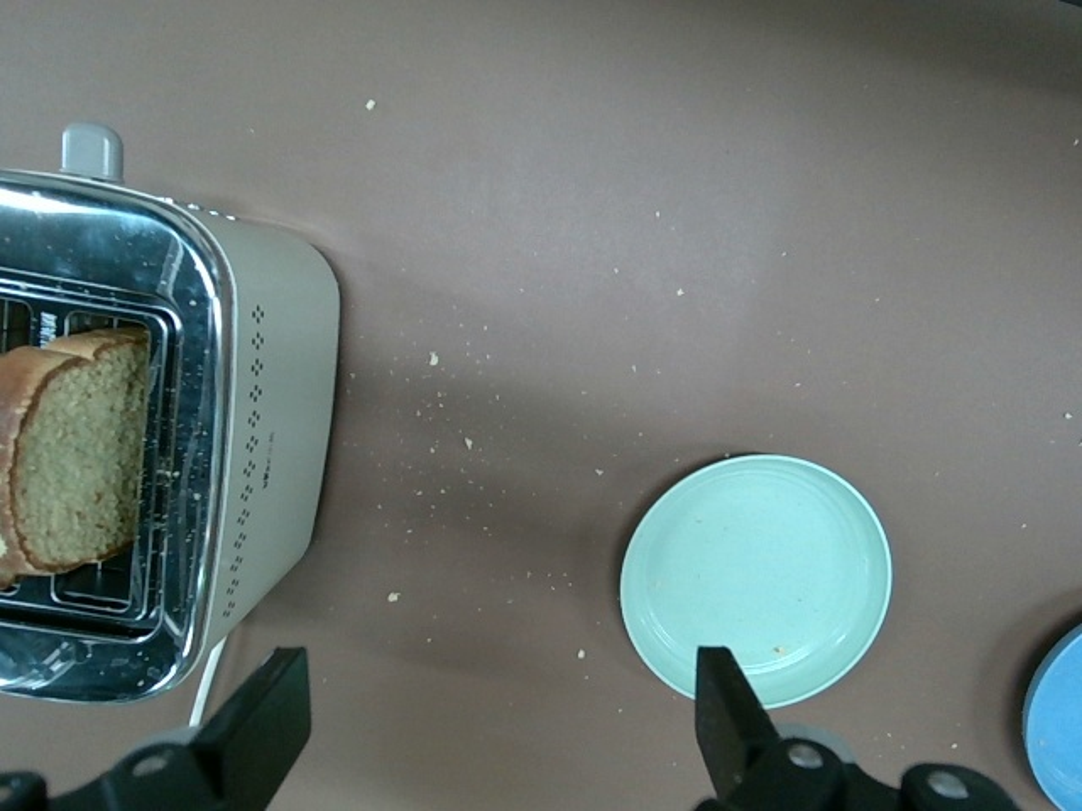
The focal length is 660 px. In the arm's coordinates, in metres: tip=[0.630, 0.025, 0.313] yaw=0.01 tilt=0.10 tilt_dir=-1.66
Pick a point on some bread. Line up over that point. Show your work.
Bread: at (71, 450)
Where the gripper would land: (537, 415)
Error right in the image ≈ -0.194 m
Error up in the image ≈ 0.027 m, after correcting for the viewing angle (in raw pixels, the point is below the landing spot)
Image right, in the arm's axes = (cos(yaw), sin(yaw)) = (cos(0.01), sin(0.01)) = (1.000, 0.010)
Image up, in the arm's axes = (-sin(yaw), cos(yaw)) = (-0.010, 1.000)
Move = error right × image right + error up × image up = -0.194 × (1.000, 0.010) + 0.027 × (-0.010, 1.000) = (-0.194, 0.025) m
Target = tip + move = (0.630, 0.025) + (-0.194, 0.025) = (0.436, 0.050) m
Length of the move = √((-0.194)² + 0.025²) = 0.196 m
Lined up before the move (within 0.02 m)? 0.196 ≥ 0.02, so no
